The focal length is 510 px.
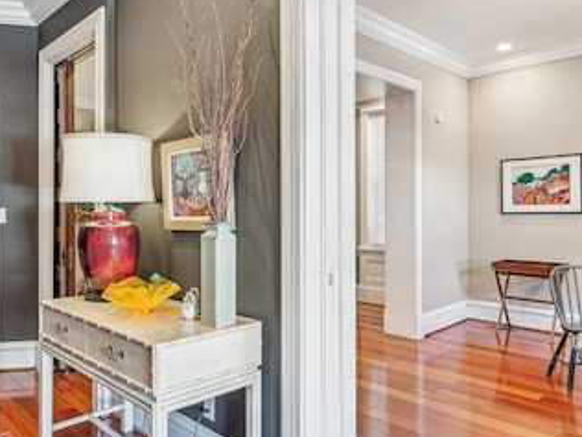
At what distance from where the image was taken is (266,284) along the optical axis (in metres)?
2.04

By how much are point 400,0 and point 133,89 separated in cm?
217

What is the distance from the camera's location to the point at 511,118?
5302mm

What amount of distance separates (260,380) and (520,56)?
451cm

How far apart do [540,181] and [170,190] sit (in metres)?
3.99

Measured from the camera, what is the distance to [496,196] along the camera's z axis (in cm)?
540

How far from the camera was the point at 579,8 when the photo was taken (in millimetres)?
4037

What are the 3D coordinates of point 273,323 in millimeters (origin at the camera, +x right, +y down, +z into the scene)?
(-76, 413, 2006)

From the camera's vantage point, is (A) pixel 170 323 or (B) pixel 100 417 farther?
(B) pixel 100 417

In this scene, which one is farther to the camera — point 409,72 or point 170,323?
point 409,72

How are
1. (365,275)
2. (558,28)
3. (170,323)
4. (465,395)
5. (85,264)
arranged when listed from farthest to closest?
(365,275)
(558,28)
(465,395)
(85,264)
(170,323)

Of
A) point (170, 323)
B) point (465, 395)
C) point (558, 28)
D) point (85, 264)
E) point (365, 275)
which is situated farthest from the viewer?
point (365, 275)

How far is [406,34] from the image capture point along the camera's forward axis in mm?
4453

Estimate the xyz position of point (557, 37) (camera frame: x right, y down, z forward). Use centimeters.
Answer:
(238, -163, 470)

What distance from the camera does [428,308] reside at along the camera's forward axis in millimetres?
4979

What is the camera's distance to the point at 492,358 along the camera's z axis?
4234 millimetres

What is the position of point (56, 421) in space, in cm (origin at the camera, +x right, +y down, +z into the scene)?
(-136, 117, 286)

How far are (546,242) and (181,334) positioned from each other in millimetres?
4378

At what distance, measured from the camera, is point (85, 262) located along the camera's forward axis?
2347 millimetres

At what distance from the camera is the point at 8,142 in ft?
12.5

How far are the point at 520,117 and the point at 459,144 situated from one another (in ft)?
2.04

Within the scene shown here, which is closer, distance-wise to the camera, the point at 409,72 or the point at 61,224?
the point at 61,224

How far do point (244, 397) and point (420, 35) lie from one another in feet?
11.9
